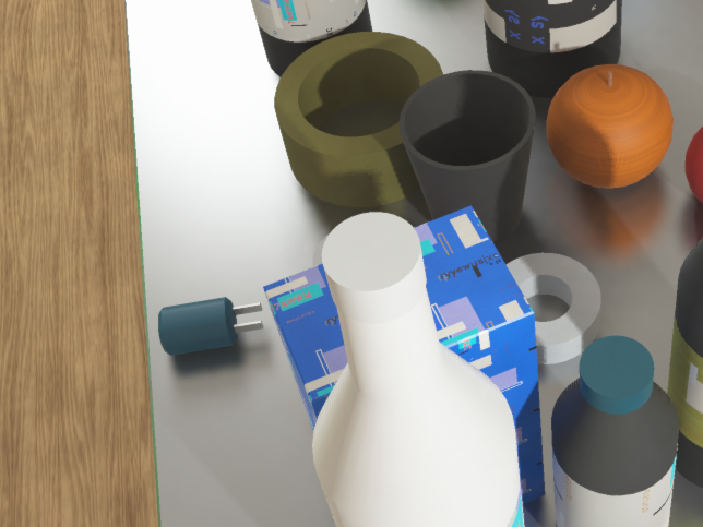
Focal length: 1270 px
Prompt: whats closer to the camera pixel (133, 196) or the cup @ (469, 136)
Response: cup @ (469, 136)

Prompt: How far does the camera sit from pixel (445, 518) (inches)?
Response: 17.6

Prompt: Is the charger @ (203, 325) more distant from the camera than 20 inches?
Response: Yep.

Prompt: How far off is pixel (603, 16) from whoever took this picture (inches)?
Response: 30.6

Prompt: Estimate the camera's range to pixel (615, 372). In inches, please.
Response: 20.2

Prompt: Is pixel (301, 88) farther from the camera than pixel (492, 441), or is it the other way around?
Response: pixel (301, 88)

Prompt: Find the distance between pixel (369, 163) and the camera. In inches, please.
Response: 29.7

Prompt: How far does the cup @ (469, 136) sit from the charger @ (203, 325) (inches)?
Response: 7.6

